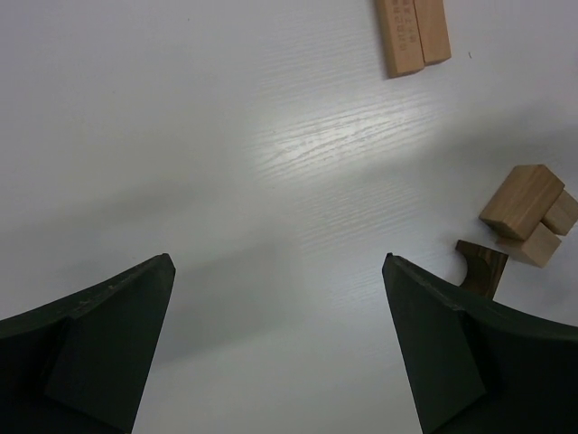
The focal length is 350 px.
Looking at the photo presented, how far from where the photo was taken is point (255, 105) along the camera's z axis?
0.898 ft

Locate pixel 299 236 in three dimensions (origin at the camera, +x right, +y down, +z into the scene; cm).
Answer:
(0.6, 1.6, 29.1)

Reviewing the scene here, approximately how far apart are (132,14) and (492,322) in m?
0.292

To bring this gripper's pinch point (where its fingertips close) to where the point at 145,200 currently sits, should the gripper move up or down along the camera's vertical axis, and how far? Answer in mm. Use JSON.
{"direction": "up", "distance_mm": 32}

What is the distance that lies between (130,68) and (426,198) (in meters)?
0.257

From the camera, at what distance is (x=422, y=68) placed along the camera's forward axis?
27.9 cm

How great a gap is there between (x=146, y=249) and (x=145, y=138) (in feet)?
0.274

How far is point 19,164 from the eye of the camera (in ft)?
0.822

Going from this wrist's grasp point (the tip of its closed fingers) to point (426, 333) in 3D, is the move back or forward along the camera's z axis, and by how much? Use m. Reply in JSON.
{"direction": "back", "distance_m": 0.047}

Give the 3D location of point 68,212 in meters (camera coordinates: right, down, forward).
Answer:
(-0.166, -0.004, 0.259)

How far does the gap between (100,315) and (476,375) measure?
0.301 ft

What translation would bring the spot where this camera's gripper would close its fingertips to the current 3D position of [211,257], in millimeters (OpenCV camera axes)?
(-57, 13, 131)

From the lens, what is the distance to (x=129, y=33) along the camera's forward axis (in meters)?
0.254

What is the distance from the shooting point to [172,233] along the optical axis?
27.4 centimetres

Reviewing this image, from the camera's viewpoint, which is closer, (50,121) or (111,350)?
(111,350)

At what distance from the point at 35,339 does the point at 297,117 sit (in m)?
0.241

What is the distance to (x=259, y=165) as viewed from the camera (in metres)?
0.279

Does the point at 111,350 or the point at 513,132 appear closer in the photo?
the point at 111,350

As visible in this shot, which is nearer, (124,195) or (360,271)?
(124,195)

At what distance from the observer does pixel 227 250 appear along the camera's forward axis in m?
0.282

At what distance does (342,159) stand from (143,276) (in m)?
0.205

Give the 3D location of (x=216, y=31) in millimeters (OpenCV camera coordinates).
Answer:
(-57, -139, 263)

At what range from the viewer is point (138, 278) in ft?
0.379

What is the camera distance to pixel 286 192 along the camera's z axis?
0.285 meters

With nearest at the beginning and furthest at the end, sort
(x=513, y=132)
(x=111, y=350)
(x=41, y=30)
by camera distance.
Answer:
(x=111, y=350)
(x=41, y=30)
(x=513, y=132)

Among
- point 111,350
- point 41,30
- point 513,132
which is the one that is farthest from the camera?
point 513,132

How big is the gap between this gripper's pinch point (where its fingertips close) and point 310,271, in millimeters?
150
